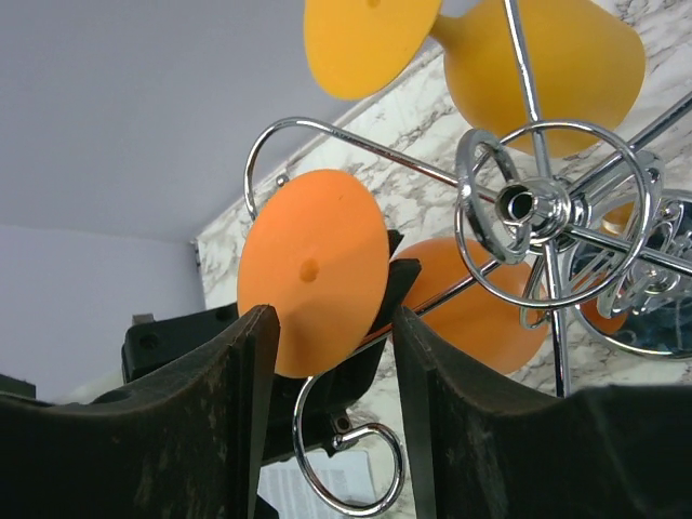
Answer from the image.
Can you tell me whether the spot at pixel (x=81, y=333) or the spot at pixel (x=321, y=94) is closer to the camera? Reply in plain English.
The spot at pixel (x=321, y=94), it seems.
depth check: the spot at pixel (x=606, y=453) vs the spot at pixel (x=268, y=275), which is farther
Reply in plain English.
The spot at pixel (x=268, y=275), I'd say.
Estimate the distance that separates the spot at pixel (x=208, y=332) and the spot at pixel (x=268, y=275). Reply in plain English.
Close to 3.9 centimetres.
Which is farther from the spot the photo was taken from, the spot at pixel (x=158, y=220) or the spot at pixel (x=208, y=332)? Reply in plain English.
The spot at pixel (x=158, y=220), by depth.
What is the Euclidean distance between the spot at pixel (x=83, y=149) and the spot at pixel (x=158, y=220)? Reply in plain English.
Somewhere around 24.8 centimetres.
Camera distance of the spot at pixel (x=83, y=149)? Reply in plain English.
The camera is 56.4 centimetres from the spot at pixel (x=83, y=149).
